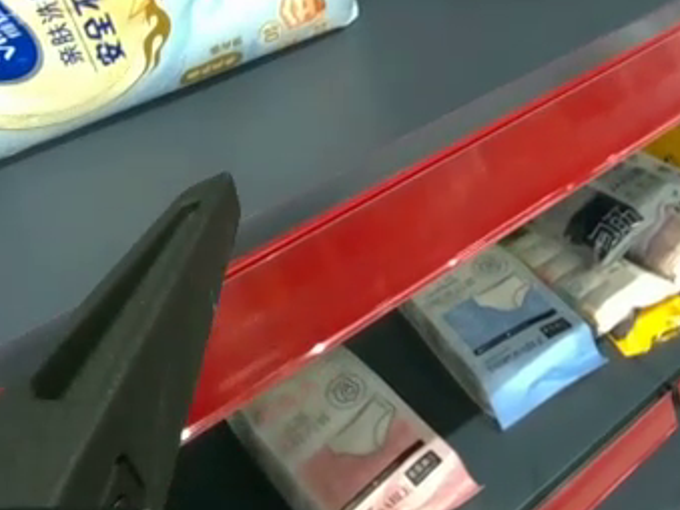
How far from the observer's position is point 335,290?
214 mm

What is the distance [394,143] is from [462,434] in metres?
0.425

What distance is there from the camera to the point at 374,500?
0.524 meters

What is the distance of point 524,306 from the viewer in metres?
0.613

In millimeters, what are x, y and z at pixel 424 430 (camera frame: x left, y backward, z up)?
(-71, -552, -146)

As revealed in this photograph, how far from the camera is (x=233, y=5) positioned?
24.5 cm

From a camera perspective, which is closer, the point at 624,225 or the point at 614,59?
the point at 614,59

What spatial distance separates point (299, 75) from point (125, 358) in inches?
7.42

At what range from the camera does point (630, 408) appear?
0.577 m

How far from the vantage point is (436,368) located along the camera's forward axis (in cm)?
63.2

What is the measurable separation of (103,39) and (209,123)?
43 mm

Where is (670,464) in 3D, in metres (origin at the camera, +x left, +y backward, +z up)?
(-0.459, -0.869, -0.294)

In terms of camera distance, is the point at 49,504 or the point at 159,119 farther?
the point at 159,119

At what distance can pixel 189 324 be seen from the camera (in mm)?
110

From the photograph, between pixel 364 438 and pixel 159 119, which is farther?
pixel 364 438

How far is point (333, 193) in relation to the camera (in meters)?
0.209

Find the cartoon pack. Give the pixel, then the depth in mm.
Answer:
(65,9), 220 mm

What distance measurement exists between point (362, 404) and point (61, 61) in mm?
421
